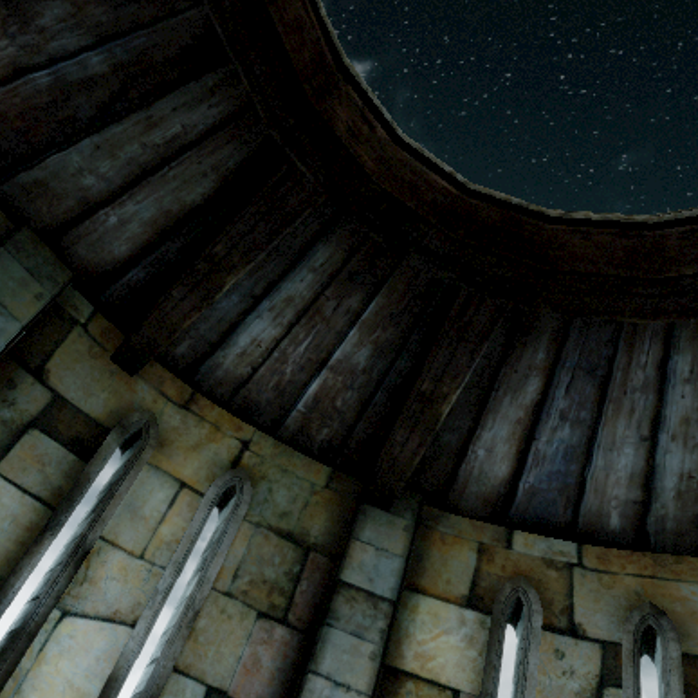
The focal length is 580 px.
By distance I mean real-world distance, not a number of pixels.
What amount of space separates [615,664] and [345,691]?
77.1 inches

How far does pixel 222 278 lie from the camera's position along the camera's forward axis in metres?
3.62

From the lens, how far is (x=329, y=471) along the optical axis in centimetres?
518

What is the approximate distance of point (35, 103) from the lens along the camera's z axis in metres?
3.49

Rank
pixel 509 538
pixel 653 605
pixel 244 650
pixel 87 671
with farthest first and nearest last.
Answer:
pixel 509 538
pixel 653 605
pixel 244 650
pixel 87 671

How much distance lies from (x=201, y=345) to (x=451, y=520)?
2665 millimetres

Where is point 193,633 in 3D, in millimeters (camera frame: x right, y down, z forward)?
(-1128, 2065, 3909)

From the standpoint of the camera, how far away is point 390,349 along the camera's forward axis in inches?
159

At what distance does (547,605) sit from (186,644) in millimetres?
2798

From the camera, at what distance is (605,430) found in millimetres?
3979

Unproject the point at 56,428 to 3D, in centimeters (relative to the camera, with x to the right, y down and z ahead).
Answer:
(-218, 59, 406)

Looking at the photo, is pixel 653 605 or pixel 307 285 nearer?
pixel 307 285

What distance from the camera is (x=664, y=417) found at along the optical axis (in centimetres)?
377

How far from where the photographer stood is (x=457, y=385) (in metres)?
3.67

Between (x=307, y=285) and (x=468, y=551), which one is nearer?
(x=307, y=285)

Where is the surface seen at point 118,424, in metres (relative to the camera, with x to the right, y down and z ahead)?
(-1.83, 0.60, 4.37)

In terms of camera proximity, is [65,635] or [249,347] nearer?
[65,635]

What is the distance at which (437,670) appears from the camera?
418 centimetres

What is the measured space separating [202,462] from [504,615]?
2712 millimetres

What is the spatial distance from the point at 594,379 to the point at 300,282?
194cm

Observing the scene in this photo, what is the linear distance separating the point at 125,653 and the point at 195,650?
0.49m

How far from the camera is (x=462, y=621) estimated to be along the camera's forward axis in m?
4.45

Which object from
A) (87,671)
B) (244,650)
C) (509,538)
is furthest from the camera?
(509,538)
